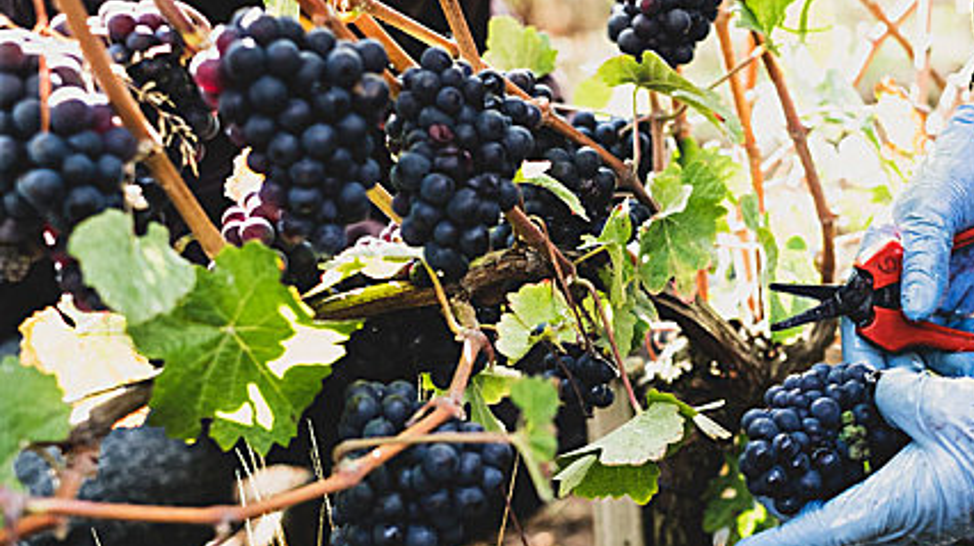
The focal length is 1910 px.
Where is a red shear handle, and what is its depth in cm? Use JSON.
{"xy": [954, 339], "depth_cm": 125.9}
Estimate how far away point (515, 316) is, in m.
1.13
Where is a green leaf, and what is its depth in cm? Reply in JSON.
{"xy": [238, 352], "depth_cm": 94.5}
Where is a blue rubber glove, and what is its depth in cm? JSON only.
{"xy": [949, 467], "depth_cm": 114.1}
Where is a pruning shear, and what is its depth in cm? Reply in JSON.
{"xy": [885, 300], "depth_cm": 123.1}
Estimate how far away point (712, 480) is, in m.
1.52
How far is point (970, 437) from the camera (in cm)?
114.7
